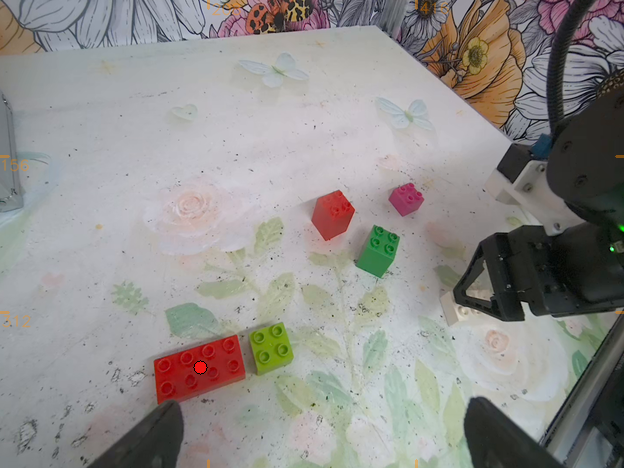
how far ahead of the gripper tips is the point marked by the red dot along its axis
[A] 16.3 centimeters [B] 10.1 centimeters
[B] 10.1 centimeters
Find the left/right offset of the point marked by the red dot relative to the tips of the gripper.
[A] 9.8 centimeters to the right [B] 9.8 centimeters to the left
[B] 9.8 centimeters to the left
